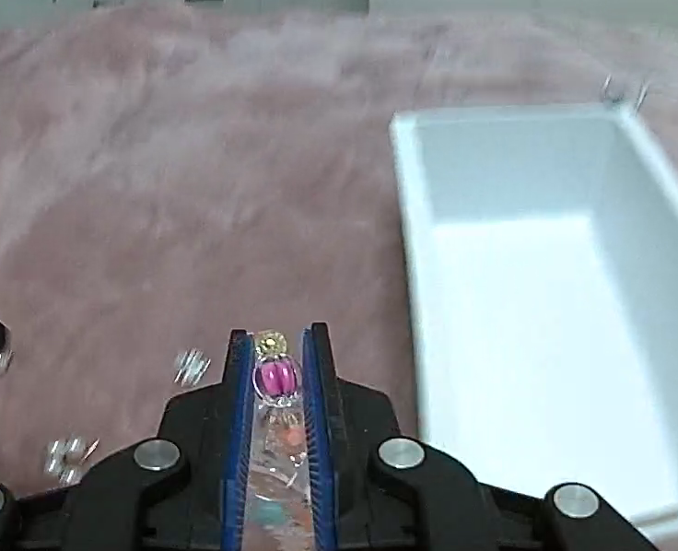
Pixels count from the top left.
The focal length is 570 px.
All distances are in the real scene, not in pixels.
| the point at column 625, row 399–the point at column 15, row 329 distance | 40.8 centimetres |
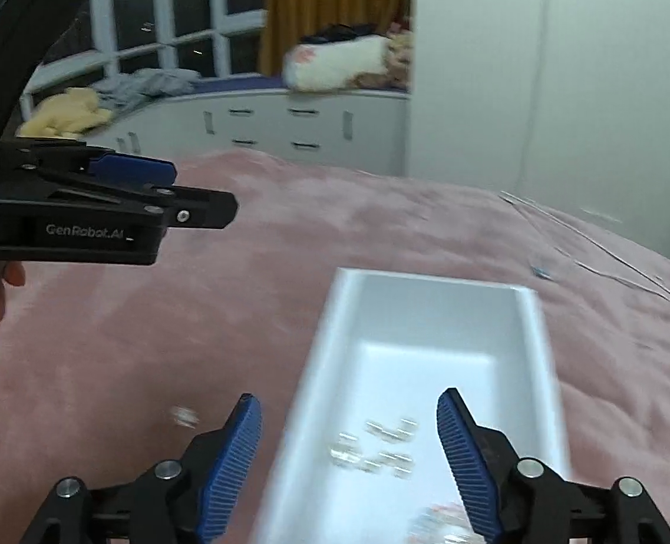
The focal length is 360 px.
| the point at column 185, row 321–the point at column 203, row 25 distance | 262.2 centimetres |
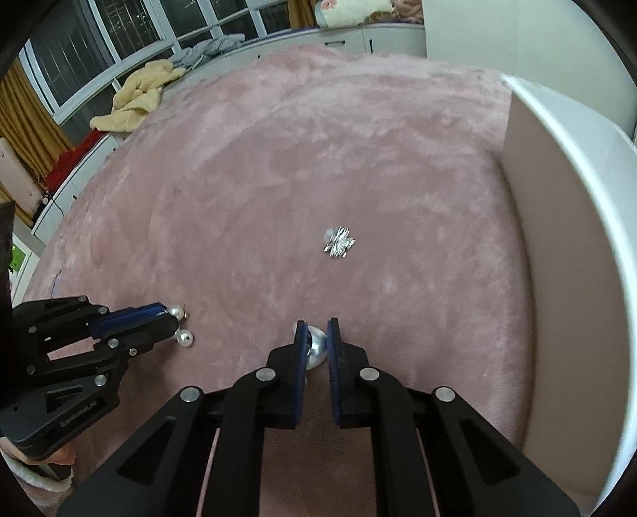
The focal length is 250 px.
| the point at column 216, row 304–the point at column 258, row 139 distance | 18.1 centimetres |
